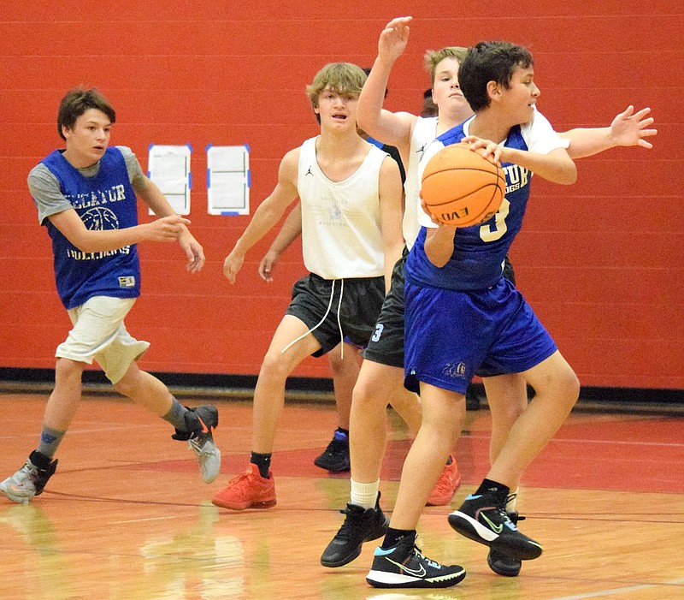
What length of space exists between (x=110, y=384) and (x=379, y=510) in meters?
10.9

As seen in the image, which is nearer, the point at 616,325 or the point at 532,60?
the point at 532,60

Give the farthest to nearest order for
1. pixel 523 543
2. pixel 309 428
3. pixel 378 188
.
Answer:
pixel 309 428 > pixel 378 188 > pixel 523 543

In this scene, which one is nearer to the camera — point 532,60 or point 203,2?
point 532,60

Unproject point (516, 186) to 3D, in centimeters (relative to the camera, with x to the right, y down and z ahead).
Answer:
(52, -34, 783)

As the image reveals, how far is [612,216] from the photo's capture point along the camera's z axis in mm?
16922

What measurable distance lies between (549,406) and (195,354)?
11.0m

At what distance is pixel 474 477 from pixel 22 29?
805 centimetres

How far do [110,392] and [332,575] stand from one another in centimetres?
1135

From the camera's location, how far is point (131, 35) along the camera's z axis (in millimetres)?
18687

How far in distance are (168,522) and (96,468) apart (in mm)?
2886

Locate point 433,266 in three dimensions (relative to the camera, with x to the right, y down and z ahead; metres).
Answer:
(0.27, -0.10, 7.89)

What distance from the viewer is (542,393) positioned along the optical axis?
314 inches

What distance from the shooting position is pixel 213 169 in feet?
60.4

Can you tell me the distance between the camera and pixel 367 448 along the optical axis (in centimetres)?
860

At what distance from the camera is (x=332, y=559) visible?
816cm

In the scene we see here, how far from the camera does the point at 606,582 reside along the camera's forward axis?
764cm

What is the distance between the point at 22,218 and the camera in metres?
19.2

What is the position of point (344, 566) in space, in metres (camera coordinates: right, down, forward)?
(0.01, 0.85, 8.36)

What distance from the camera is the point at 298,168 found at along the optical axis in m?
10.9

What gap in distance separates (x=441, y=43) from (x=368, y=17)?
2.05ft

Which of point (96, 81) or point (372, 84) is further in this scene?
point (96, 81)

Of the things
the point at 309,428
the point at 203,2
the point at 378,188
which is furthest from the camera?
the point at 203,2
